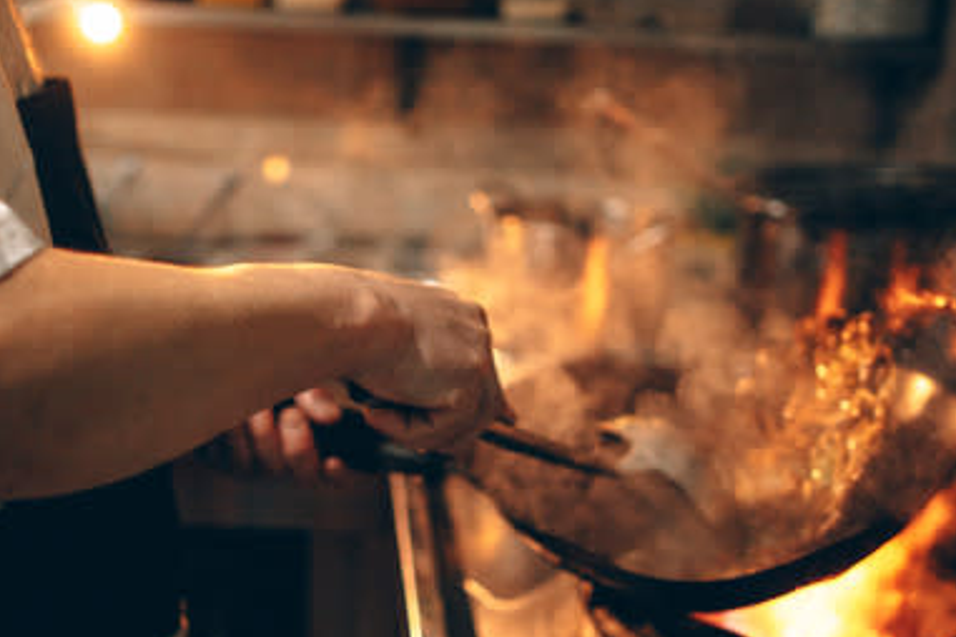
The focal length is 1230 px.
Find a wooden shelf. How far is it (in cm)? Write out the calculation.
Location: (483, 31)
Edge pixels: (23, 8), (934, 53)
Apparent span = sqrt((934 - 23)^2 + (53 - 8)^2) = 912 px
Physical span ≈ 116.5 cm
Distance = focal length * physical span / apparent span = 1230 * 116.5 / 912 = 157.1 cm
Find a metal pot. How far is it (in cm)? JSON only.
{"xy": [844, 231], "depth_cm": 120.7}
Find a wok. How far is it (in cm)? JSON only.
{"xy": [683, 520], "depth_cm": 86.1}
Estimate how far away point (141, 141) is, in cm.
179.6
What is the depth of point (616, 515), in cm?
87.0
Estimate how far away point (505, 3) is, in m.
1.602
